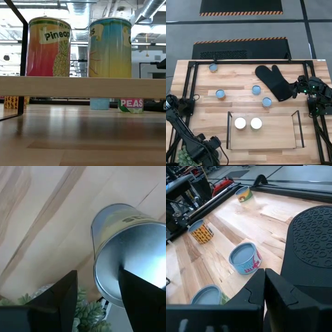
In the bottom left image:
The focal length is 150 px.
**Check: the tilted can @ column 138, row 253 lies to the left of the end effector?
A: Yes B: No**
B

